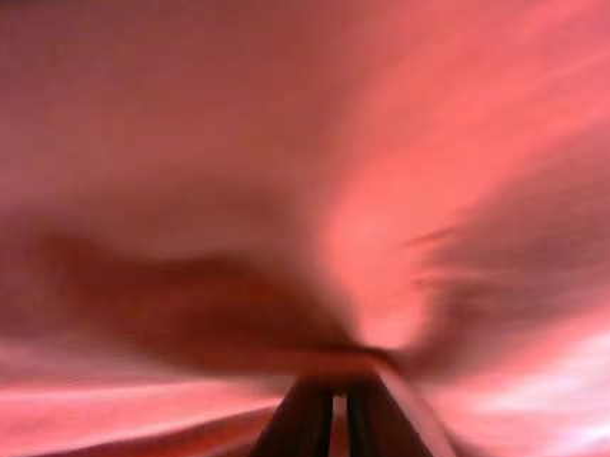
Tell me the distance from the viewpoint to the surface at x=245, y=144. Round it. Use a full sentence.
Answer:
The surface at x=245, y=144 appears at a camera distance of 8 cm.
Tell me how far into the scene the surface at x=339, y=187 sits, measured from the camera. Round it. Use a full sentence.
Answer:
From the viewpoint of this photo, the surface at x=339, y=187 is 8 cm away.
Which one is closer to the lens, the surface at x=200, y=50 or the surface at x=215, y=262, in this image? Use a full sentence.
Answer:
From the camera's viewpoint, the closer of the surface at x=200, y=50 and the surface at x=215, y=262 is the surface at x=200, y=50.
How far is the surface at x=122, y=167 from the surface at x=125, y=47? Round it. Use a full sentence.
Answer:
The distance separating the surface at x=122, y=167 and the surface at x=125, y=47 is roughly 2 cm.
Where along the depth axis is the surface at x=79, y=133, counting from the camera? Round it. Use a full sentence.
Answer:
From where the picture was taken, the surface at x=79, y=133 is about 7 cm away.
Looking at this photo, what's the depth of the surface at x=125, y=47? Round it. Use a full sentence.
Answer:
The depth of the surface at x=125, y=47 is 7 cm.
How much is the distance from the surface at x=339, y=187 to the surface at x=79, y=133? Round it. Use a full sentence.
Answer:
Going straight from the surface at x=339, y=187 to the surface at x=79, y=133 covers 4 cm.
